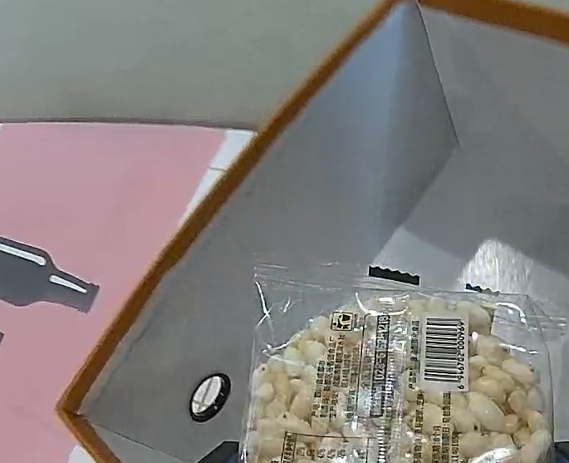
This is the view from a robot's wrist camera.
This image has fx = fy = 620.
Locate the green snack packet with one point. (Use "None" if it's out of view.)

None

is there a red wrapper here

no

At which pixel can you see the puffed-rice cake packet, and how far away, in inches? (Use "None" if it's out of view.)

(399, 416), 4.8 in

